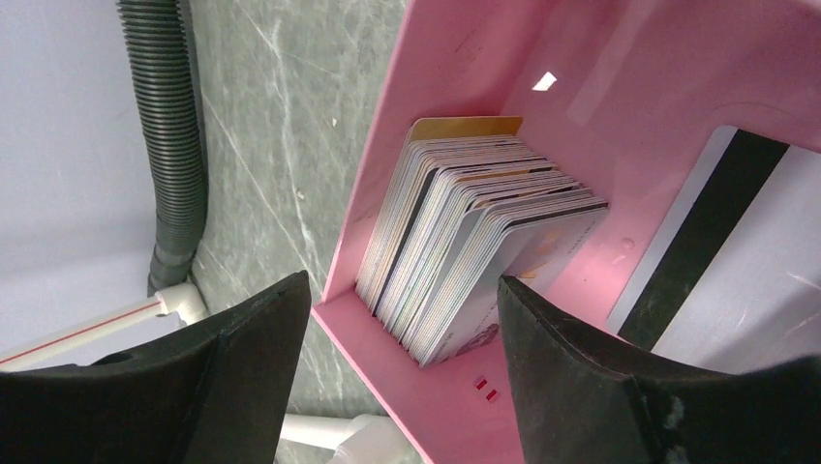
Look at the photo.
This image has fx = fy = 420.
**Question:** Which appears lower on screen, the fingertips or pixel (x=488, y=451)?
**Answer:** In the image, pixel (x=488, y=451) appears lower than the fingertips.

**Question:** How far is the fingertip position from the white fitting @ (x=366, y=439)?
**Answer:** 7.3 inches away.

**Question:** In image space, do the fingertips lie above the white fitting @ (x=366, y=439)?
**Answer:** Yes.

